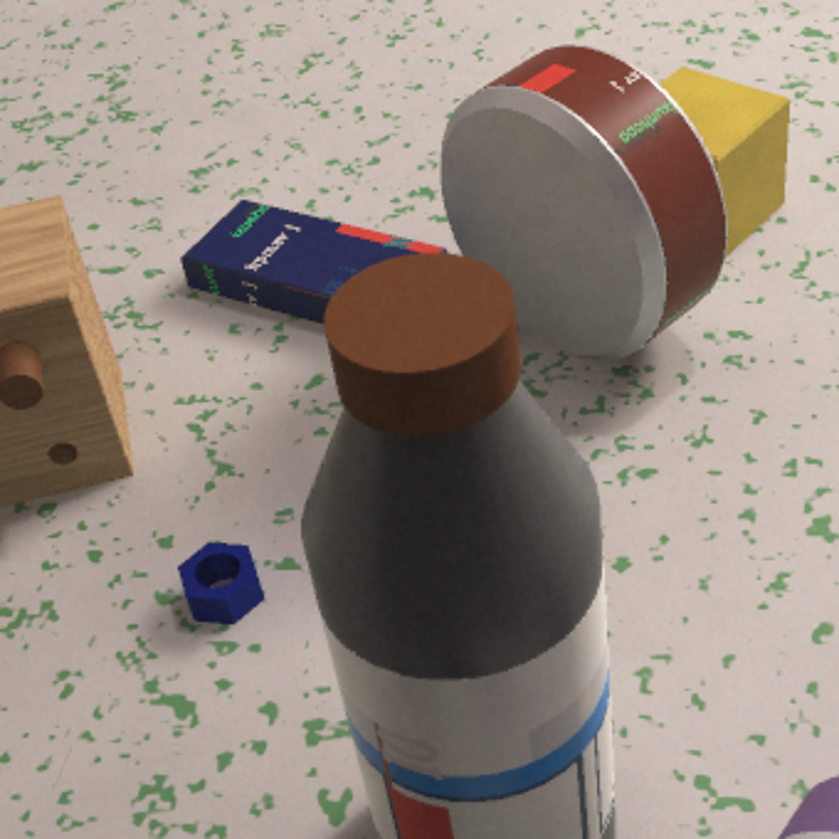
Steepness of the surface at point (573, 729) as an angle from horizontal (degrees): 90
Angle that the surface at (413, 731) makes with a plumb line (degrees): 0
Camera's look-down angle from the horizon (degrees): 41
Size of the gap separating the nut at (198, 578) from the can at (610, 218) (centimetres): 11.5
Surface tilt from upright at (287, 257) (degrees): 90
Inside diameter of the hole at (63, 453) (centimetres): 0.8
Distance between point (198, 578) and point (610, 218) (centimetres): 14.4
